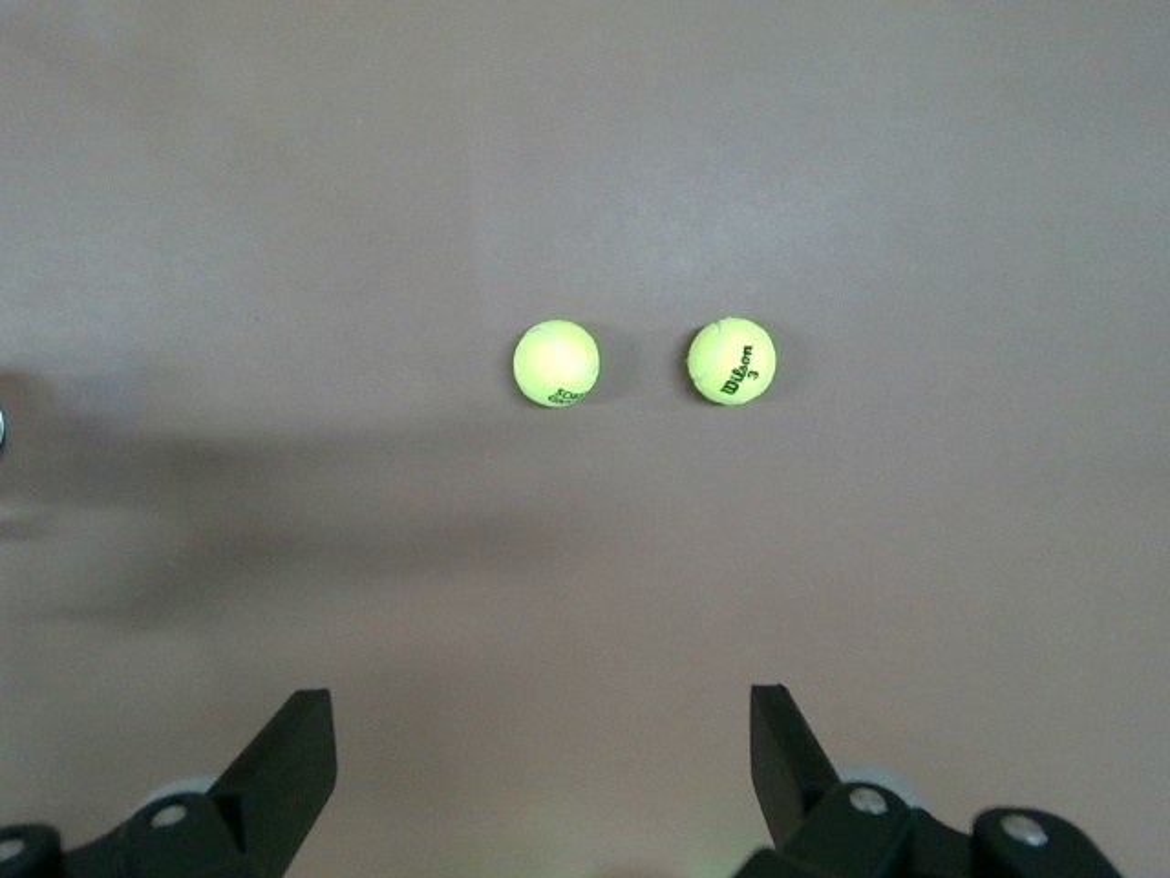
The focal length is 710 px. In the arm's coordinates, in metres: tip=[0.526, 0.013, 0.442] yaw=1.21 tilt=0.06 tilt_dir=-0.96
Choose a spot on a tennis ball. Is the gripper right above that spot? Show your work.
Tennis ball: pixel (554, 364)
Going straight down, the gripper lands at: (589, 426)
Gap right in the image: about -0.024 m
Gap up in the image: about 0.056 m
Image right, in the arm's axes = (cos(yaw), sin(yaw)) = (cos(1.21), sin(1.21)) = (0.353, 0.936)
Image up, in the arm's axes = (-sin(yaw), cos(yaw)) = (-0.936, 0.353)
Move = gap right * image right + gap up * image up = -0.024 * (0.353, 0.936) + 0.056 * (-0.936, 0.353) = (-0.061, -0.003) m
Goal = tip + move = (0.526, 0.013) + (-0.061, -0.003) = (0.465, 0.010) m
Distance to move = sqrt((-0.061)^2 + (-0.003)^2) = 0.061 m
Lined up (within 0.02 m)? 0.061 >= 0.02, so no
